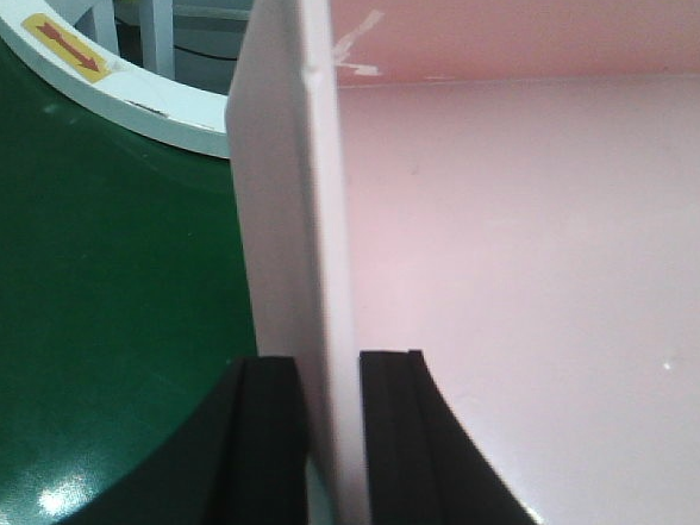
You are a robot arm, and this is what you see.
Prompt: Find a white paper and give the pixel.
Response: I can't see the white paper here.

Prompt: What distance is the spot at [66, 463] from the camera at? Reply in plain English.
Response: About 0.360 m from the camera.

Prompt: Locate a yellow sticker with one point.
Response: [66, 48]

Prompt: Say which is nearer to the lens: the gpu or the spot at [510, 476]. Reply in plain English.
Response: I can't find the gpu in this picture.

